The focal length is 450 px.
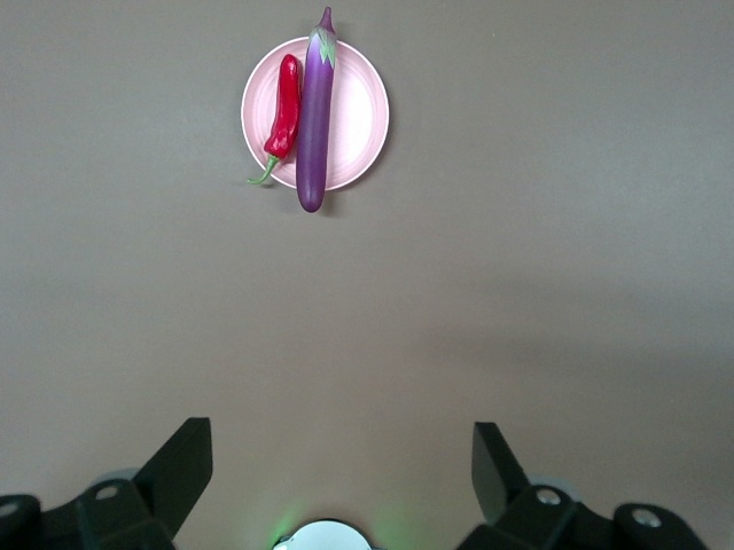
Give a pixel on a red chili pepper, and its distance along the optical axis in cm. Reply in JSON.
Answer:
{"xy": [283, 109], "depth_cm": 57.2}

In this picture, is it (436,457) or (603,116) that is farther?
(436,457)

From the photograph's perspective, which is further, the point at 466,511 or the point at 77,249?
the point at 466,511

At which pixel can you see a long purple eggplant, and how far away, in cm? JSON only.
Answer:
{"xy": [313, 115], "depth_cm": 55.3}

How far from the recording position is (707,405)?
0.656 meters

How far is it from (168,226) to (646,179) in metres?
0.682

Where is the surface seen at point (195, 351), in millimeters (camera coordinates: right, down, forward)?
(-271, 110, 685)

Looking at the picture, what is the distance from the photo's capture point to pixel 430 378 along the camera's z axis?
2.211 ft

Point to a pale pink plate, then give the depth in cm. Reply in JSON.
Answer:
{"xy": [358, 115], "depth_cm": 60.2}

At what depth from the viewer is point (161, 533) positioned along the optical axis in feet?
0.275

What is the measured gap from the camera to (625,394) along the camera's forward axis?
66.1 centimetres

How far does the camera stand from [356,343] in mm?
670

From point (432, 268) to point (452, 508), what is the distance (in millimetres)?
392

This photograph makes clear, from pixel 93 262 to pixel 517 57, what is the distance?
67.7 cm

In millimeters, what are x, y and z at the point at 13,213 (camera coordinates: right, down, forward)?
(-536, -99, 661)

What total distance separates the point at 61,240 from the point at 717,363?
0.991 m

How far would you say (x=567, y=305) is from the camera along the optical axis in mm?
643

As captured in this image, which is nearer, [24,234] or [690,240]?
[690,240]

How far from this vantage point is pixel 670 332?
2.101ft

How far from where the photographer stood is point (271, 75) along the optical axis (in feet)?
1.955
